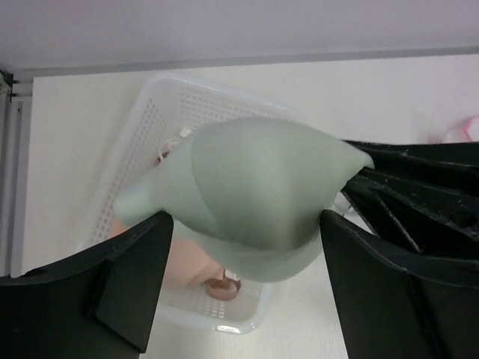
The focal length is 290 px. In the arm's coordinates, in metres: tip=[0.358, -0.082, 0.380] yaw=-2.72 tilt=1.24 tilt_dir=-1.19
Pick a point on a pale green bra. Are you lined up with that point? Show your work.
Pale green bra: at (254, 194)
Spot straight below the gripper: (245, 217)
Error right in the picture ≈ 0.003 m
Error up in the picture ≈ 0.006 m
Picture right, in the arm's axes = (cos(yaw), sin(yaw)) = (cos(-2.72), sin(-2.72)) = (-0.912, -0.409)
Picture up, in the arm's axes = (-sin(yaw), cos(yaw)) = (0.409, -0.912)
Move = error right × picture right + error up × picture up = 0.003 × (-0.912, -0.409) + 0.006 × (0.409, -0.912) = (0.000, -0.007) m
Goal = tip + move = (0.358, -0.082) + (0.000, -0.007) = (0.358, -0.089) m
Length of the move = √(0.000² + (-0.007)²) = 0.007 m
Lined up (within 0.02 m)? 0.007 < 0.02, so yes
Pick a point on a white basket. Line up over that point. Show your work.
White basket: at (143, 149)
Spot straight below the gripper: (245, 217)
Error right in the picture ≈ -0.134 m
Error up in the picture ≈ 0.181 m
Picture right, in the arm's axes = (cos(yaw), sin(yaw)) = (cos(-2.72), sin(-2.72)) = (-0.912, -0.409)
Picture up, in the arm's axes = (-sin(yaw), cos(yaw)) = (0.409, -0.912)
Move = error right × picture right + error up × picture up = -0.134 × (-0.912, -0.409) + 0.181 × (0.409, -0.912) = (0.196, -0.110) m
Goal = tip + move = (0.358, -0.082) + (0.196, -0.110) = (0.554, -0.192) m
Length of the move = √(0.196² + (-0.110)²) = 0.225 m
Lined up before the move (within 0.02 m)? 0.225 ≥ 0.02, so no
